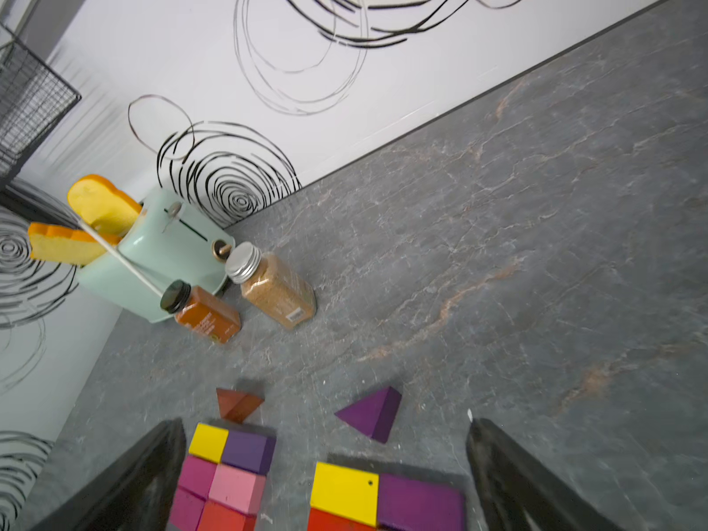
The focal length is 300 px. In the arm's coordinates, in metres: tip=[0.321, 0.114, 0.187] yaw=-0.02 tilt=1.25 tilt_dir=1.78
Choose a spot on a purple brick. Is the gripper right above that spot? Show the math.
Purple brick: at (419, 505)
Where the gripper would land: (469, 492)
Gap right in the image ≈ -0.035 m
Gap up in the image ≈ -0.007 m
Image right, in the arm's axes = (cos(yaw), sin(yaw)) = (cos(-0.02), sin(-0.02)) = (1.000, -0.020)
Image up, in the arm's axes = (-sin(yaw), cos(yaw)) = (0.020, 1.000)
Move = gap right × image right + gap up × image up = -0.035 × (1.000, -0.020) + (-0.007) × (0.020, 1.000) = (-0.035, -0.006) m
New position = tip + move = (0.321, 0.114) + (-0.035, -0.006) = (0.286, 0.108) m
Length of the move = √((-0.035)² + (-0.006)²) = 0.036 m
Lined up (within 0.02 m)? 0.036 ≥ 0.02, so no
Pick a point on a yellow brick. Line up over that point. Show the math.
Yellow brick: at (345, 491)
Where the gripper would land: (469, 492)
Gap right in the image ≈ -0.094 m
Gap up in the image ≈ 0.003 m
Image right, in the arm's axes = (cos(yaw), sin(yaw)) = (cos(-0.02), sin(-0.02)) = (1.000, -0.020)
Image up, in the arm's axes = (-sin(yaw), cos(yaw)) = (0.020, 1.000)
Move = gap right × image right + gap up × image up = -0.094 × (1.000, -0.020) + 0.003 × (0.020, 1.000) = (-0.094, 0.005) m
New position = tip + move = (0.321, 0.114) + (-0.094, 0.005) = (0.227, 0.119) m
Length of the move = √((-0.094)² + 0.005²) = 0.094 m
Lined up already (within 0.02 m)? 0.094 ≥ 0.02, so no
